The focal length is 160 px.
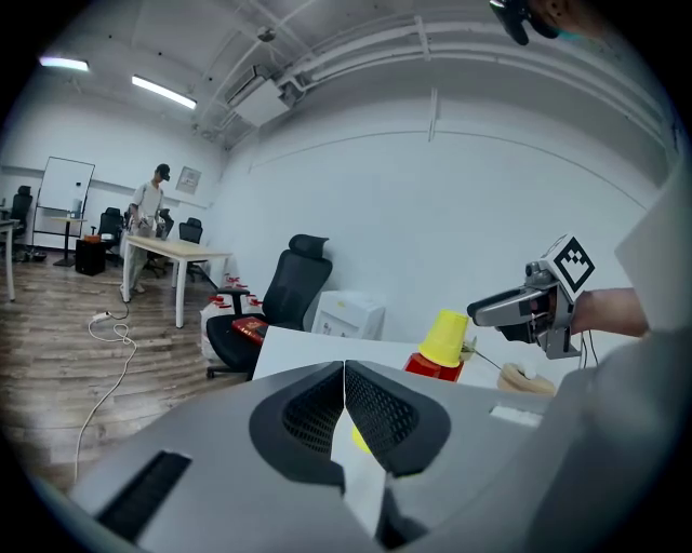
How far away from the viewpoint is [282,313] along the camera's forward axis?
111.1 centimetres

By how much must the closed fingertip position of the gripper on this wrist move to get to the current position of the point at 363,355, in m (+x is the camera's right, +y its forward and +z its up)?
(0.051, 0.375, -0.193)

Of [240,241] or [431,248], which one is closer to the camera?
[431,248]

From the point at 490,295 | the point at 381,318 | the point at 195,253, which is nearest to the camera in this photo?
the point at 490,295

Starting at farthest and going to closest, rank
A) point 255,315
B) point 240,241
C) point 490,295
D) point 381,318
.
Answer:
point 240,241 > point 255,315 > point 381,318 > point 490,295

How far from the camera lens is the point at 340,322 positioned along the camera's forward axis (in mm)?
835

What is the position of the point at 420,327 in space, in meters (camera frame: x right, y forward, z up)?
(0.449, 0.908, -0.299)

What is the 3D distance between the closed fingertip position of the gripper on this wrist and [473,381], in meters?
0.62

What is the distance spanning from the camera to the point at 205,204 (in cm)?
302.7

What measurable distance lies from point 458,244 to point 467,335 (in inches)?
20.58

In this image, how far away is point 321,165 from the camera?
1.39 metres

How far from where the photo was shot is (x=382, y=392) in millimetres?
67

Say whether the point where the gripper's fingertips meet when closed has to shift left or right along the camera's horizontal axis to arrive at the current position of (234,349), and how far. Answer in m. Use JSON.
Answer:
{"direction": "left", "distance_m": 0.593}

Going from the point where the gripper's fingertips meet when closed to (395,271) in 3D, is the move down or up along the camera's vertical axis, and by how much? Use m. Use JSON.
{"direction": "up", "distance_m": 0.094}

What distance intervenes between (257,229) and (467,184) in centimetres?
210.4

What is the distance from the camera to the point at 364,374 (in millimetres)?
85

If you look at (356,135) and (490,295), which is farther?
(356,135)

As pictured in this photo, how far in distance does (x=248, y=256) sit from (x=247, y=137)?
2.93m

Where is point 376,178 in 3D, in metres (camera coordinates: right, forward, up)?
(0.236, 1.101, 0.744)

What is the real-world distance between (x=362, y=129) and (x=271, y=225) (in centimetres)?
134.3

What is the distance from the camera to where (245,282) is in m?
1.89

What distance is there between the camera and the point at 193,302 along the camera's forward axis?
5.750 feet

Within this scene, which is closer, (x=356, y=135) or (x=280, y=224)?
(x=356, y=135)

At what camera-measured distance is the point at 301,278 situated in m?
1.12

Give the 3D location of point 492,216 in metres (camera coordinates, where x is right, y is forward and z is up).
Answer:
(0.855, 0.727, 0.358)

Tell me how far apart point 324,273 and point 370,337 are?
1.597ft

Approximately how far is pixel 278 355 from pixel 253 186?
2.56 m
